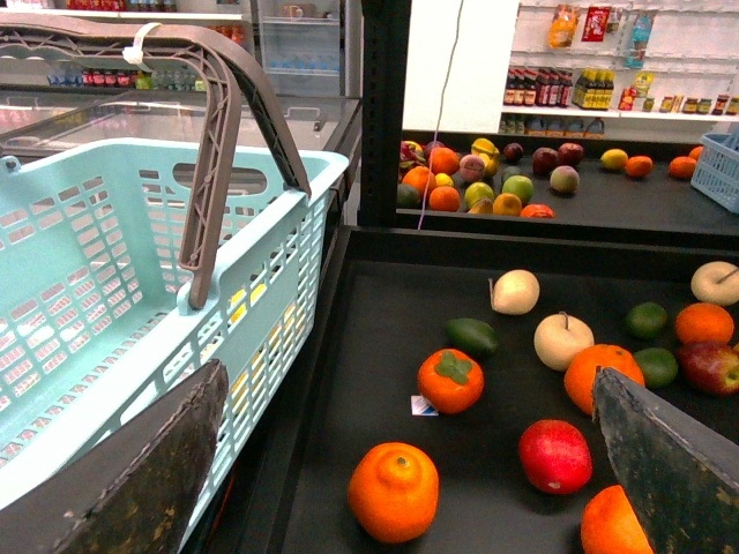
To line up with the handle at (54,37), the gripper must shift left.
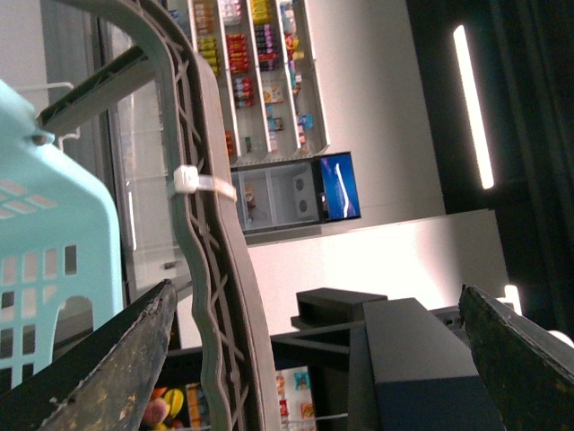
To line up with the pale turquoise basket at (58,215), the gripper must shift left.
